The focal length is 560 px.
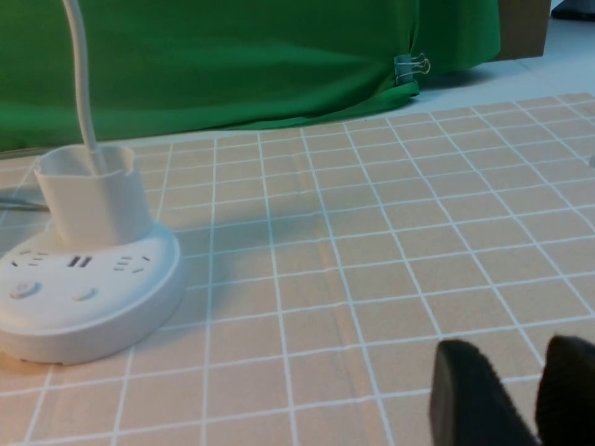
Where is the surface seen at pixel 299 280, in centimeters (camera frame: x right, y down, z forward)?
(0.2, 4.1, 39.5)

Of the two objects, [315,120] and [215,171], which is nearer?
[215,171]

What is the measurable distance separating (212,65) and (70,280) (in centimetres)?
31.6

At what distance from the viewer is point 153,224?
413mm

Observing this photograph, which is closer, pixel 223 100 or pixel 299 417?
pixel 299 417

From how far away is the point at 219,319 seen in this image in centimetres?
36.8

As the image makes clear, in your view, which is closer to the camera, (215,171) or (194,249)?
(194,249)

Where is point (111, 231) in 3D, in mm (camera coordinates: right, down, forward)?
(-128, 6, 390)

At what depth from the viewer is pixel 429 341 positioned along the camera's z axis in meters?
0.34

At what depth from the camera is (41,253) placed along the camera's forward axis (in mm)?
396

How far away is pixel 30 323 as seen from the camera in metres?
0.34

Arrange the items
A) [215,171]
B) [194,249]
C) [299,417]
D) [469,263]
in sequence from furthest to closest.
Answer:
[215,171]
[194,249]
[469,263]
[299,417]

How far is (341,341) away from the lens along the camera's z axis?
0.34 m

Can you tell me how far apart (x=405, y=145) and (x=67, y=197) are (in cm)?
32.3

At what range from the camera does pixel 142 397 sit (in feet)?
1.05

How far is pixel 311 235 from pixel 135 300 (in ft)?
0.49

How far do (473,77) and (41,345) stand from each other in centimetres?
57.8

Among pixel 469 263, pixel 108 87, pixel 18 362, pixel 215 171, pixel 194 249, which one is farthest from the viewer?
pixel 108 87

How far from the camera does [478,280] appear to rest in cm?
38.0

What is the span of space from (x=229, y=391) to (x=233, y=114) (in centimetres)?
37.2

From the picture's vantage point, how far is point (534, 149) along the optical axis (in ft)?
1.74

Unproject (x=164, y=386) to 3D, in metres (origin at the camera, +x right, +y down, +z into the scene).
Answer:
(-0.077, 0.095, 0.325)

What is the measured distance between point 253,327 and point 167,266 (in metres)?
0.07
